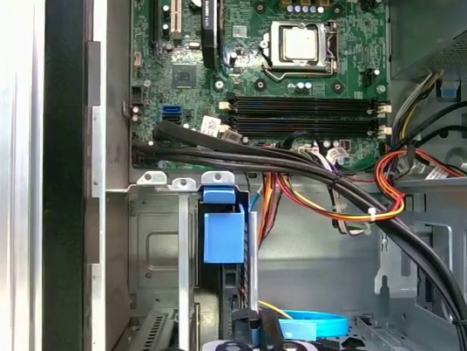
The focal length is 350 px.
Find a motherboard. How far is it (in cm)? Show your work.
Location: (247, 58)
Endpoints: (131, 70), (385, 70)
Size in pixels = 385 - 131 = 254 px
Actual size ~ 24.5 cm
Depth = focal length * actual size / size in pixels = 350 * 24.5 / 254 = 33.8 cm
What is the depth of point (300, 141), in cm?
32.1
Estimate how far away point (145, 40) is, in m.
0.320
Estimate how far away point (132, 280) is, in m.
0.325
